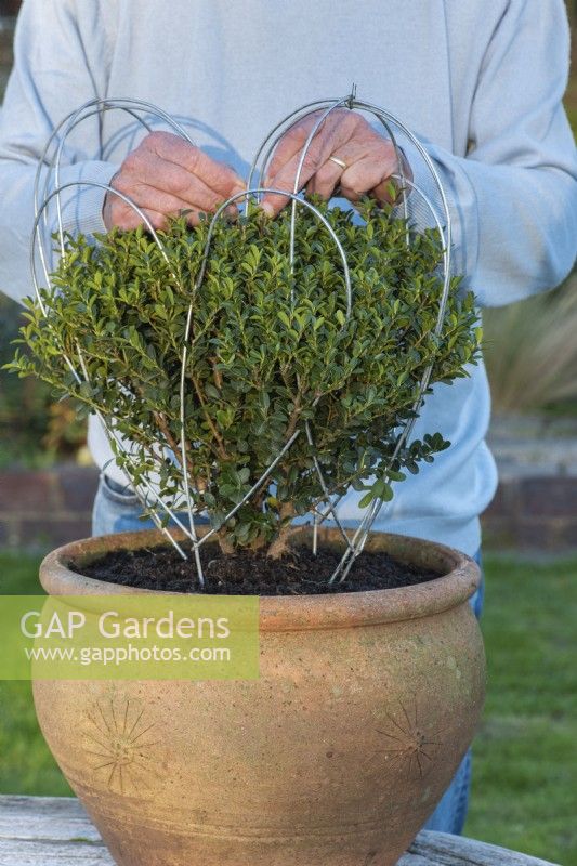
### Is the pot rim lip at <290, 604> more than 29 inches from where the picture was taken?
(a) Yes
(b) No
(a)

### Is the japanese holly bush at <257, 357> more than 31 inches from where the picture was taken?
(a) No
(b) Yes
(b)

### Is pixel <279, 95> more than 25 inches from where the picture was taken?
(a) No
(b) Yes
(b)

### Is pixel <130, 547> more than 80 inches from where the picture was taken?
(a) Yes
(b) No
(b)

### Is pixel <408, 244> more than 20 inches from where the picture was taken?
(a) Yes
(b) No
(a)

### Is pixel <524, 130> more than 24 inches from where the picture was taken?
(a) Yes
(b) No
(a)

